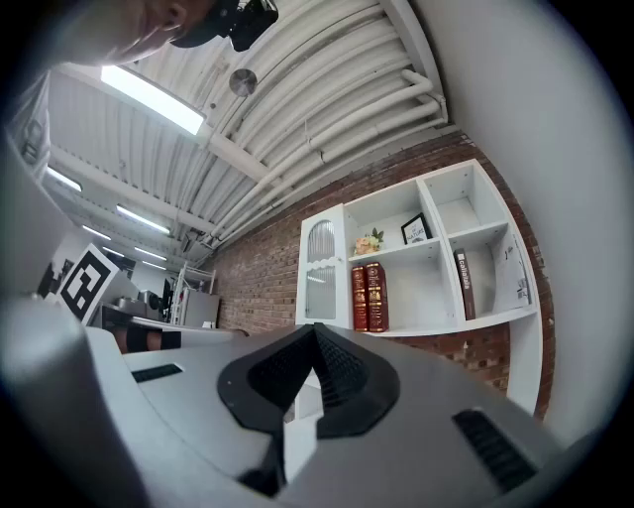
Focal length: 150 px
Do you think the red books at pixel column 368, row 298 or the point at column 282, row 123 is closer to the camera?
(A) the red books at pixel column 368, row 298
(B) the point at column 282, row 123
A
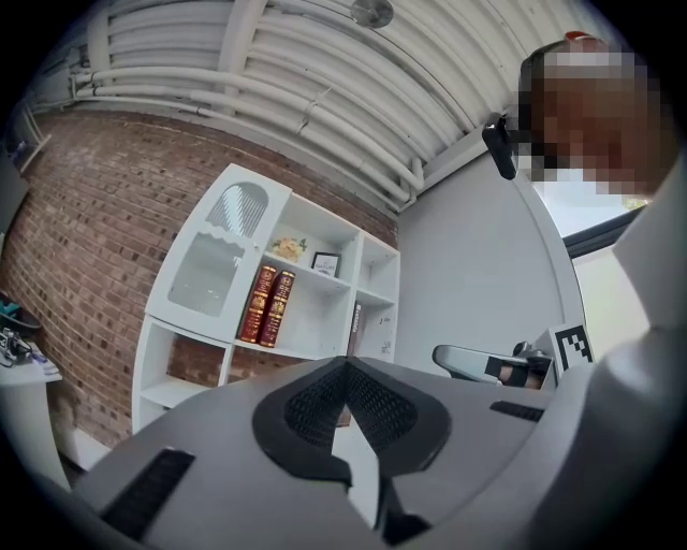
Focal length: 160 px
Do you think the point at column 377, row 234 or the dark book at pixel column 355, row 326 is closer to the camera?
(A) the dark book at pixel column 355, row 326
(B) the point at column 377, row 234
A
